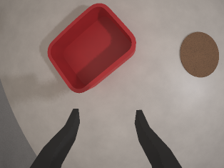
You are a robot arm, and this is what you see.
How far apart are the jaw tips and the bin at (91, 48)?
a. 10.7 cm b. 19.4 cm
b.
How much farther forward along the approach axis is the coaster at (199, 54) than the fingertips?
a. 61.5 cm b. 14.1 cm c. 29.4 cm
b.
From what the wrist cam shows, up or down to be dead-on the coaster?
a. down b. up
b.
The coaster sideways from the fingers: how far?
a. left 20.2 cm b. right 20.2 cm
b.
